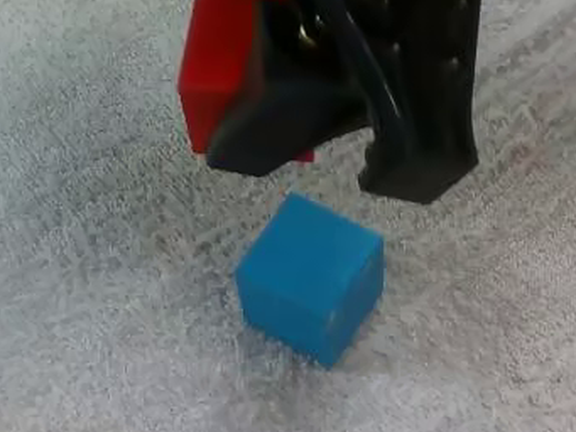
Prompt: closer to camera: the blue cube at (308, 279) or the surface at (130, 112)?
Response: The blue cube at (308, 279)

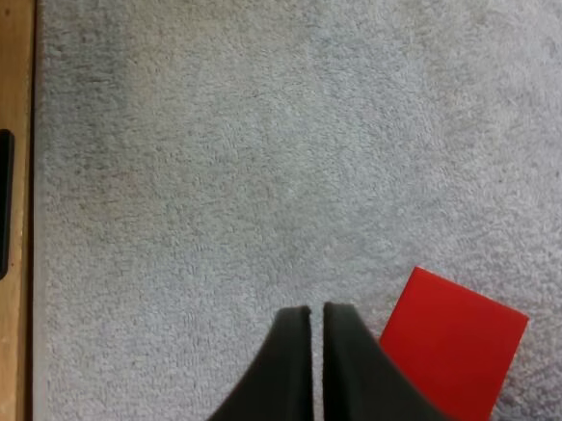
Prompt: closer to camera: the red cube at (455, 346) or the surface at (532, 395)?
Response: The red cube at (455, 346)

